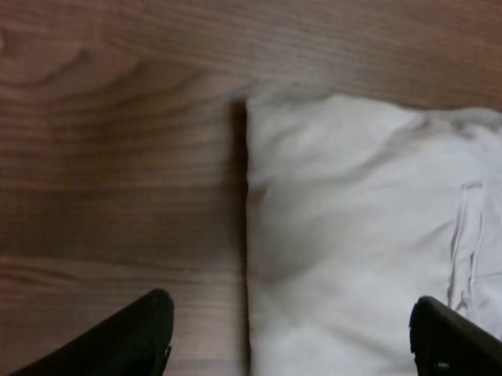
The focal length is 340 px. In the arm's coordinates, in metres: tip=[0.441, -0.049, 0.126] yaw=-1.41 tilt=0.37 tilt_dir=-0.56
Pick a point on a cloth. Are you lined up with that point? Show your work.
Cloth: pixel (413, 202)
Where the gripper would land: (243, 205)
Error right in the image: about 0.118 m
Error up in the image: about -0.001 m
Image right, in the arm's axes = (cos(yaw), sin(yaw)) = (cos(-1.41), sin(-1.41)) = (0.160, -0.987)
Image up, in the arm's axes = (-sin(yaw), cos(yaw)) = (0.987, 0.160)
Move = error right * image right + error up * image up = 0.118 * (0.160, -0.987) + (-0.001) * (0.987, 0.160) = (0.018, -0.117) m
Goal = tip + move = (0.441, -0.049) + (0.018, -0.117) = (0.459, -0.166) m
Length of the move = sqrt(0.018^2 + (-0.117)^2) = 0.118 m
Lined up (within 0.02 m)? 0.118 >= 0.02, so no
